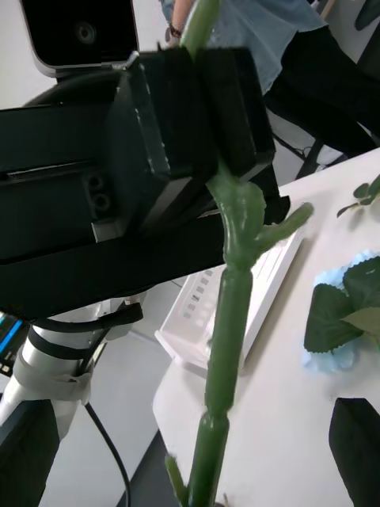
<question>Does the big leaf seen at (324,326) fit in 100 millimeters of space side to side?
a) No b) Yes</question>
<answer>b</answer>
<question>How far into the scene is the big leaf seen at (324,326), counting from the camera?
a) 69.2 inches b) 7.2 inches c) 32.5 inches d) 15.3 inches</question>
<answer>d</answer>
